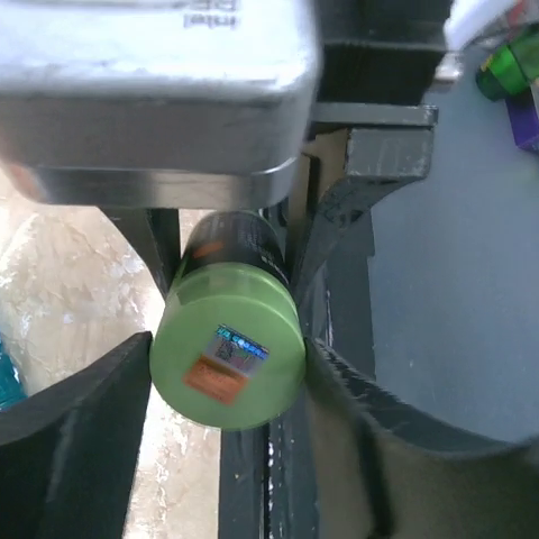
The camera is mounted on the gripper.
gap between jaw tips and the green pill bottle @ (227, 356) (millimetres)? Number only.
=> 14
